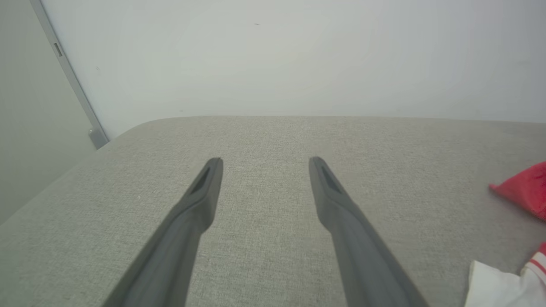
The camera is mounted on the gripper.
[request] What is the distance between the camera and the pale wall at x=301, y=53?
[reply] About 21.6 inches.
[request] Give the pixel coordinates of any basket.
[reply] I can't see the basket here.
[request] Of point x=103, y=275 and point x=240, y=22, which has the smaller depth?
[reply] Looks like point x=103, y=275.
